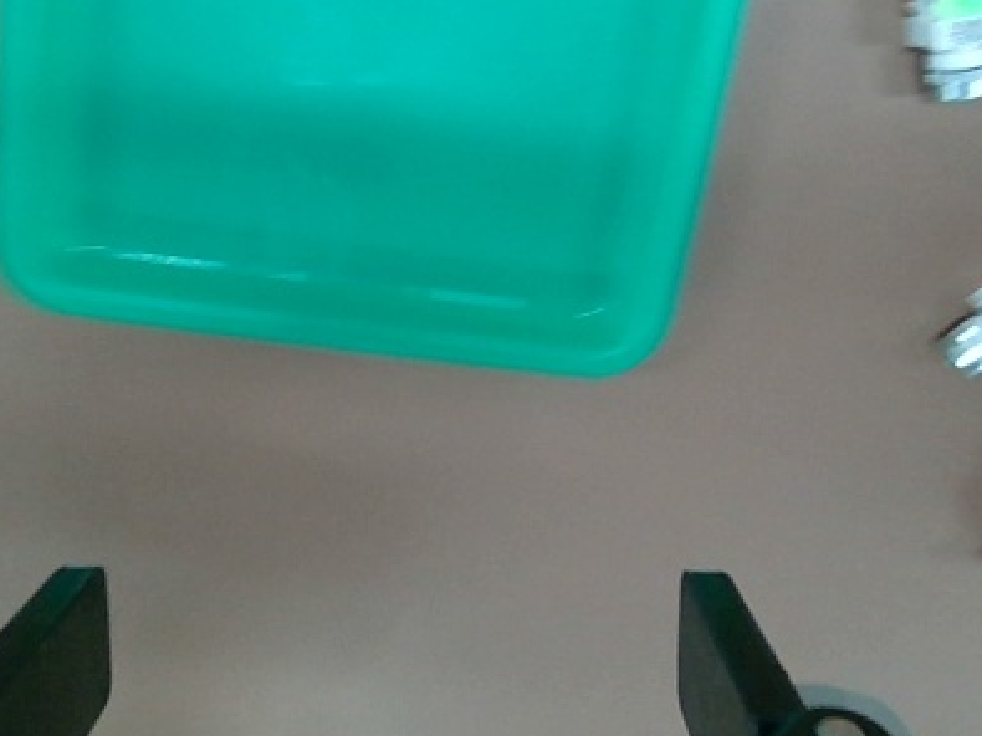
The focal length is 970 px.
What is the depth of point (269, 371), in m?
0.516
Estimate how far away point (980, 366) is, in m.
0.530
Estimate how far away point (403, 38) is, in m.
0.471
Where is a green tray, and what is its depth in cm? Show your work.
Location: (364, 53)
Opposite edges: (0, 5), (714, 124)
Span in pixels = sqrt((714 - 0)**2 + (124 - 5)**2) = 724 px
True span ~ 33.5 cm
Depth = focal length * true span / span in pixels = 970 * 33.5 / 724 = 44.9 cm
